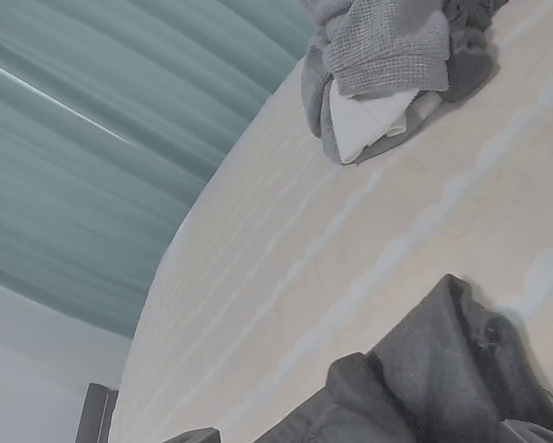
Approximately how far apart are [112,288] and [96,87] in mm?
1354

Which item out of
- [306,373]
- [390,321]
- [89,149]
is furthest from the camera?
[89,149]

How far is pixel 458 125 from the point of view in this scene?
184 mm

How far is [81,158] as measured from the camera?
59.54 inches

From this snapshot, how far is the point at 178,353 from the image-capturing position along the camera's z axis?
494mm

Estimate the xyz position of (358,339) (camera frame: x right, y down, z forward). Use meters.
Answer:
(0.046, 0.068, 0.164)

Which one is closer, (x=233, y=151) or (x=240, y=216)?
(x=240, y=216)

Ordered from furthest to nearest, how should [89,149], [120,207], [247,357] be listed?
1. [120,207]
2. [89,149]
3. [247,357]

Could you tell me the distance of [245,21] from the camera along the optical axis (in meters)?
1.153

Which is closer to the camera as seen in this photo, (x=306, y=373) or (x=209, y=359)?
(x=306, y=373)

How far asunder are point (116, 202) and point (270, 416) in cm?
173.4

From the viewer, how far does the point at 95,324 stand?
2.343m

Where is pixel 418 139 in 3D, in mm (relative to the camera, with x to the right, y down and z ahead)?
(104, -66, 214)

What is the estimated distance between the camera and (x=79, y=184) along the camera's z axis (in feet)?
5.245

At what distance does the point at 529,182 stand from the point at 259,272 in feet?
0.912

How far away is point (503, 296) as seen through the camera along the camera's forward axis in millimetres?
103

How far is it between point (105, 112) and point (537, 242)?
5.448ft

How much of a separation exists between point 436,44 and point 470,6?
0.312ft

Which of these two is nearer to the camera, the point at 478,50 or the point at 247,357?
the point at 478,50

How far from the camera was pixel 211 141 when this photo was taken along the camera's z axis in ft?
4.838

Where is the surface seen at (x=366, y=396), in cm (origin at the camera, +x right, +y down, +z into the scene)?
(3.8, 7.8, 11.8)

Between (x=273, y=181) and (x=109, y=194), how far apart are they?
1485 mm

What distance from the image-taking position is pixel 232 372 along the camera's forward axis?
0.938 feet
